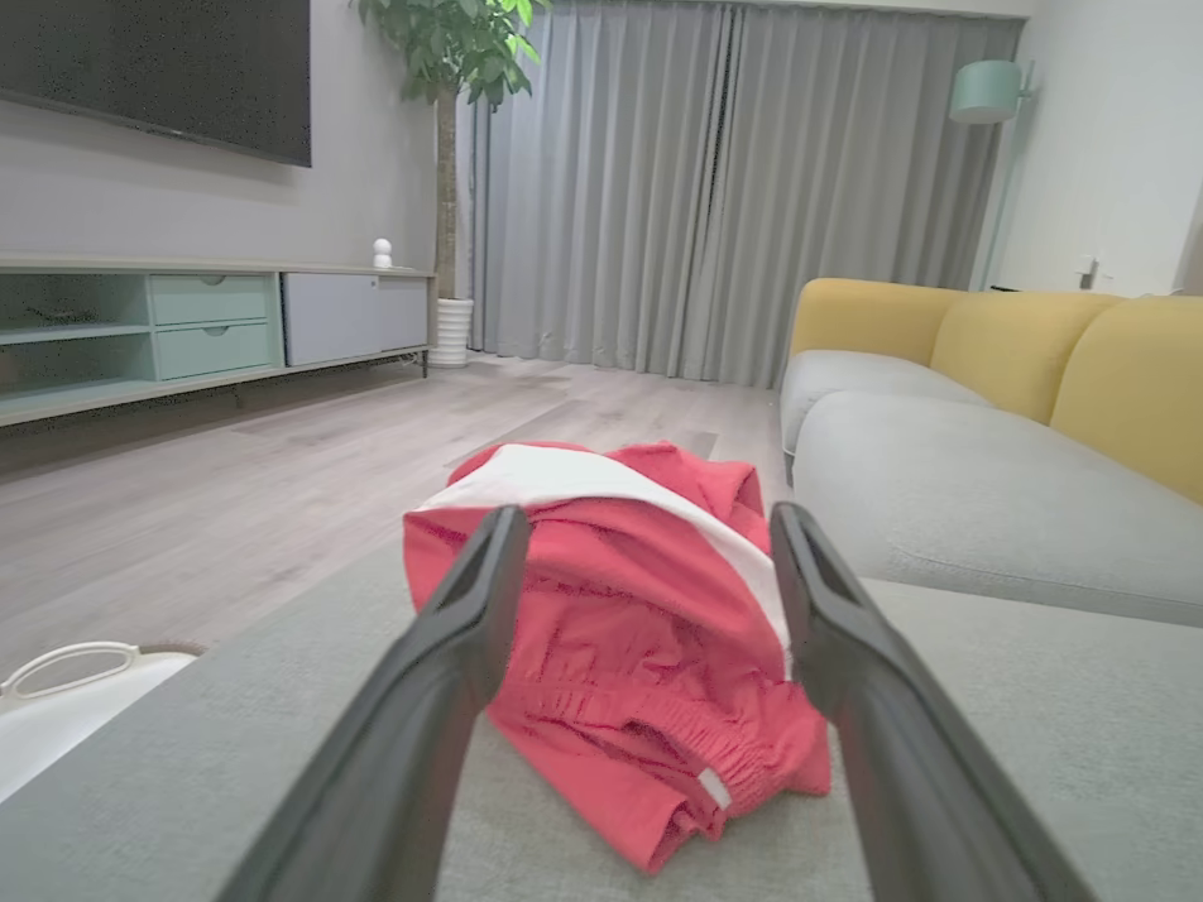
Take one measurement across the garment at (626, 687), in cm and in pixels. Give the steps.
Physical size ≈ 16.3 cm
Edge pixels: (559, 445), (672, 852)
Size in pixels = √((672 − 559)² + (852 − 445)²) = 422 px
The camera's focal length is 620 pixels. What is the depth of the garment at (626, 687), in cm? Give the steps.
Distance = focal length × physical size ÷ size in pixels = 620 × 16.3 ÷ 422 = 23.9 cm
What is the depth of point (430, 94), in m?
2.953
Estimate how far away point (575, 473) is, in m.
0.255
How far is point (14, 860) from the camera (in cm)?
20.5
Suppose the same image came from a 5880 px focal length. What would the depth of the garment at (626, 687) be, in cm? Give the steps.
Distance = focal length × physical size ÷ size in pixels = 5880 × 16.3 ÷ 422 = 227.1 cm
